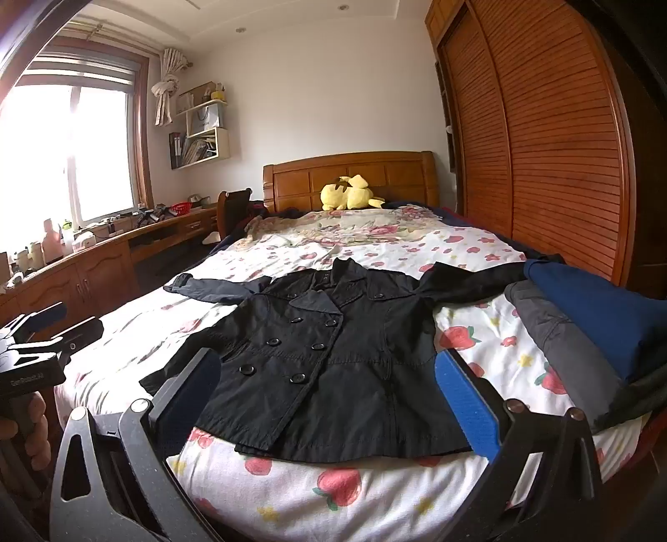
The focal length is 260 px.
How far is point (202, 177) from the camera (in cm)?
206.3
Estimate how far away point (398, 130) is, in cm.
178.2
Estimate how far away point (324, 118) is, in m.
1.799
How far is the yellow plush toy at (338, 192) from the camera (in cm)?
190.7
